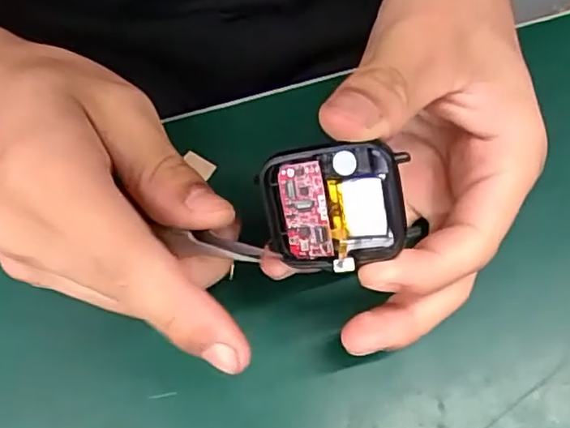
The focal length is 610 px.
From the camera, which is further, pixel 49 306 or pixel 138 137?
pixel 49 306

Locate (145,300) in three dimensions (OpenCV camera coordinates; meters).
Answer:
(-0.039, 0.024, 0.169)

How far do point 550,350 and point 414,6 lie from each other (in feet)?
0.464

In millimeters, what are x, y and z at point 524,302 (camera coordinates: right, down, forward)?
(99, 37, 250)

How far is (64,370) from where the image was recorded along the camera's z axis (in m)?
0.236

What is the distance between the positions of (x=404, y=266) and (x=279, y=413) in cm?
8.6

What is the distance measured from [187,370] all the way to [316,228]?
0.086m

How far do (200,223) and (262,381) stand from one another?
0.249 feet

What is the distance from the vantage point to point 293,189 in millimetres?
195

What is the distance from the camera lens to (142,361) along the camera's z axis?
0.238 meters

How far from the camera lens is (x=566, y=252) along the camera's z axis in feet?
0.857

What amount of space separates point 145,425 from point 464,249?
0.444 ft

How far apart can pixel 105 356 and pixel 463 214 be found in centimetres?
14.5

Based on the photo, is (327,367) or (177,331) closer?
(177,331)

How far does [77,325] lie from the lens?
9.46 inches

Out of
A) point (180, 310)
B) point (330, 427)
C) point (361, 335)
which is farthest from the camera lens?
point (330, 427)

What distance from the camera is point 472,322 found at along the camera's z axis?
247 millimetres

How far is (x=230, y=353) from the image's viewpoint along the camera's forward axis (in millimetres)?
169

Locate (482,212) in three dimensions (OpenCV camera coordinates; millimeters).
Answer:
(65, 0, 201)

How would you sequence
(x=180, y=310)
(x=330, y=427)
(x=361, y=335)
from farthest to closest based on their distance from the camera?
(x=330, y=427)
(x=361, y=335)
(x=180, y=310)

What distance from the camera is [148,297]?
0.168 meters

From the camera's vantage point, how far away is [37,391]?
9.18 inches

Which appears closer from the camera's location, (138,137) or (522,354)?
(138,137)
